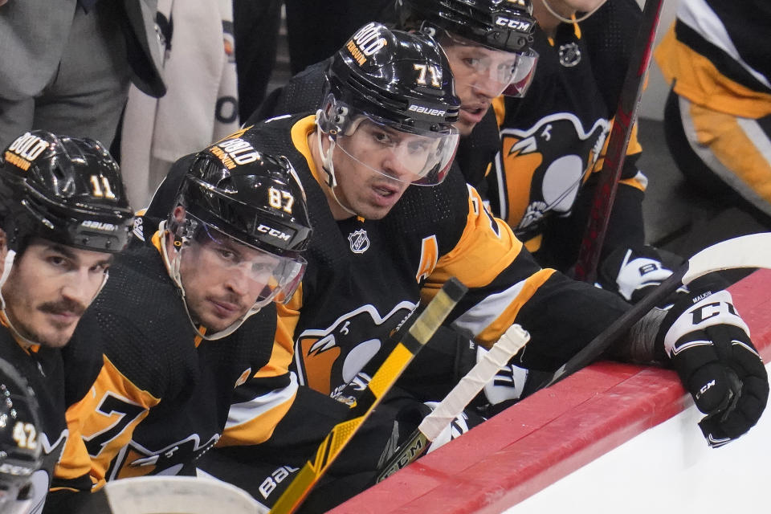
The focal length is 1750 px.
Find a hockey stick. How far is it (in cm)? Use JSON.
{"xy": [457, 400], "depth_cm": 271.2}
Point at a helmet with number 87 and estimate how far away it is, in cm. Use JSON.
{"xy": [246, 214], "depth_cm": 288.5}
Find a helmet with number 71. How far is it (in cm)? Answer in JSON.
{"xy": [391, 104], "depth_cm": 318.2}
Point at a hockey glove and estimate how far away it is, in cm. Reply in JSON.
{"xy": [632, 272], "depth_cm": 405.8}
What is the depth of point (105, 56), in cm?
369.9
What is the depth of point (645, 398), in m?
3.03
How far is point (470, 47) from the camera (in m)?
3.54
